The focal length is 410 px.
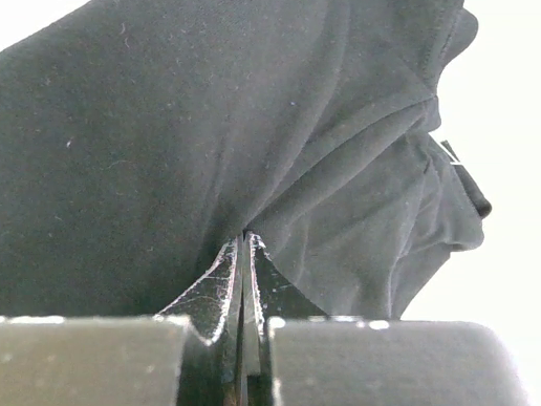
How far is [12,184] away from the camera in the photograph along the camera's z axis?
11.2cm

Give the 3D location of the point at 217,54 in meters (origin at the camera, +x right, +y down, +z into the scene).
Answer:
(-0.018, -0.051, 0.136)

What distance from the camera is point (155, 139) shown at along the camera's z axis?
0.433 ft

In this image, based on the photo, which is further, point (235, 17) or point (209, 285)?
point (235, 17)

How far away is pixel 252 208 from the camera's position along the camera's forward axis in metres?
0.159

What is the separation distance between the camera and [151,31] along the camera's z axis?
12.3 cm

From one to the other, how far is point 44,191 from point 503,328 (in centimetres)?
38.6

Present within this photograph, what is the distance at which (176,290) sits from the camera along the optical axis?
0.149 m

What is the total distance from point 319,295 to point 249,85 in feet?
0.350

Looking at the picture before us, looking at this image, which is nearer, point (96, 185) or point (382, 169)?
point (96, 185)

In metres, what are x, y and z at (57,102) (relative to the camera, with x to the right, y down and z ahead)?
(-0.062, -0.029, 0.115)

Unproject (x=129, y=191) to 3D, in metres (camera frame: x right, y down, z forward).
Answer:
(-0.046, -0.004, 0.132)

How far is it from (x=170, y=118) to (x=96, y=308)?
0.219 ft

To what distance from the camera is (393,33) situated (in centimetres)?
20.1

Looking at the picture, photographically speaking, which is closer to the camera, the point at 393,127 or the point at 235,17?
the point at 235,17

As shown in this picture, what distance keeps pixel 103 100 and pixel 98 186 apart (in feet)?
0.088

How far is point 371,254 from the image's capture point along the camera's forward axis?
21.2cm

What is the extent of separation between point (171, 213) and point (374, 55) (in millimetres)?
125

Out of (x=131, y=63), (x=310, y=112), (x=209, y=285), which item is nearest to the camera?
(x=209, y=285)

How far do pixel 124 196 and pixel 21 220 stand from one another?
0.100 ft

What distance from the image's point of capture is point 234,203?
15.6cm

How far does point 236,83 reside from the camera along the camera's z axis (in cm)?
14.3

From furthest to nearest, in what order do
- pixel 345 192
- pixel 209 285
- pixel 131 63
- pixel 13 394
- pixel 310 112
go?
pixel 345 192 → pixel 310 112 → pixel 131 63 → pixel 209 285 → pixel 13 394
